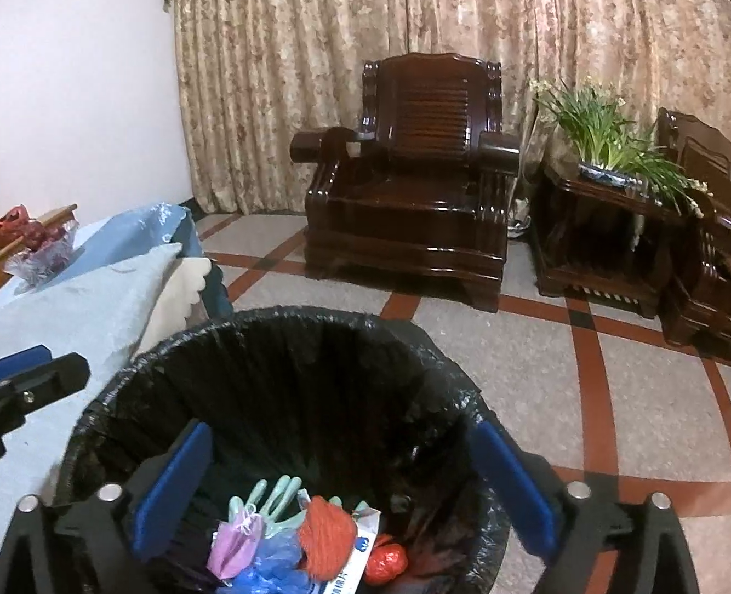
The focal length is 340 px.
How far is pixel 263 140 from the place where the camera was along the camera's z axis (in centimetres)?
201.8

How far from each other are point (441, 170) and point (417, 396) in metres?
1.482

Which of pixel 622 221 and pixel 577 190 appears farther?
pixel 622 221

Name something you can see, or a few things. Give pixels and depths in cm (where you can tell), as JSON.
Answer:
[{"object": "tiled floor", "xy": [617, 390], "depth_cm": 80.8}, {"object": "plant", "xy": [606, 133]}, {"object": "black bag", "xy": [289, 319], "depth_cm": 31.0}, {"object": "blue bag", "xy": [267, 582], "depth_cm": 24.5}, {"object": "pink bag", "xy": [236, 549], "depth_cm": 26.3}, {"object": "light blue cloth", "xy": [69, 308], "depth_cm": 40.6}]

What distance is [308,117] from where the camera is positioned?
6.165ft

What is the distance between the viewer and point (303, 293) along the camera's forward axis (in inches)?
52.82

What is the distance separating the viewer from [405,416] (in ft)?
0.837

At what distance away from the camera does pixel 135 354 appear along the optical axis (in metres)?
0.322

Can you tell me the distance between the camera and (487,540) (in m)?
0.138

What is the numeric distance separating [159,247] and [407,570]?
0.582 metres

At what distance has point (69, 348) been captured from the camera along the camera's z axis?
1.067 feet

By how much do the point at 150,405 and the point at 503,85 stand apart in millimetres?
1886

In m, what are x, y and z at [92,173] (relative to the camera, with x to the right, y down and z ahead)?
(-1.657, -0.822, 1.472)

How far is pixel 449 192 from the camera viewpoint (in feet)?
4.189

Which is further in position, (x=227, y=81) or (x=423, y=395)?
(x=227, y=81)

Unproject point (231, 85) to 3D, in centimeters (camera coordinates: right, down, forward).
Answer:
(-86.9, -146.2, 182.8)

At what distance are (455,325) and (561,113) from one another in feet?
3.348
